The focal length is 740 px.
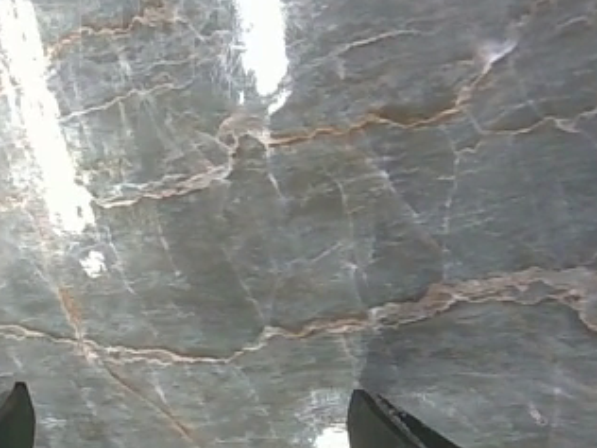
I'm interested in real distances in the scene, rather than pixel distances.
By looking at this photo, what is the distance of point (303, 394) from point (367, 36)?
0.075 meters

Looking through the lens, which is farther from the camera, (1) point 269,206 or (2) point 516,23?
(1) point 269,206

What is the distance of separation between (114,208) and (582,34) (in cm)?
9.2

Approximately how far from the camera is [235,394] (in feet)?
0.541

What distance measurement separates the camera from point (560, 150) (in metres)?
0.123

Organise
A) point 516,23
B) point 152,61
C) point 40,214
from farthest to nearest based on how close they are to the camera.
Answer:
point 40,214 > point 152,61 > point 516,23

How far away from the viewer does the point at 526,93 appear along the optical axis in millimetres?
122

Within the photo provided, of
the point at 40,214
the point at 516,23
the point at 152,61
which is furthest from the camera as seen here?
the point at 40,214

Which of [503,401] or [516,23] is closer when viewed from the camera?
[516,23]

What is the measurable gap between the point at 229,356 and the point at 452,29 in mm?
81

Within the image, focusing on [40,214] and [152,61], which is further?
[40,214]

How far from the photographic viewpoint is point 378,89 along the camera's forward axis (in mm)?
128

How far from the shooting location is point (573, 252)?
129mm

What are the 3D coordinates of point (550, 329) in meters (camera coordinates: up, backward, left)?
(-0.019, -0.136, -0.044)

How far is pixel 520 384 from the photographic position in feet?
0.465

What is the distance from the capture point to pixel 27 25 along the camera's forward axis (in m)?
0.144

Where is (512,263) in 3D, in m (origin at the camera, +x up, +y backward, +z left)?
(-0.007, -0.133, -0.036)

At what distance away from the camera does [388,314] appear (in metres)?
0.144

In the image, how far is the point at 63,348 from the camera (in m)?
0.177

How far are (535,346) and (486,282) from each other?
0.050 ft

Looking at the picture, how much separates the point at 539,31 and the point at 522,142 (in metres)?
0.017

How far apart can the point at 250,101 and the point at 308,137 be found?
1.2 cm

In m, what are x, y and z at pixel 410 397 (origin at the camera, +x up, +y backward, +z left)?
(-0.035, -0.151, -0.022)
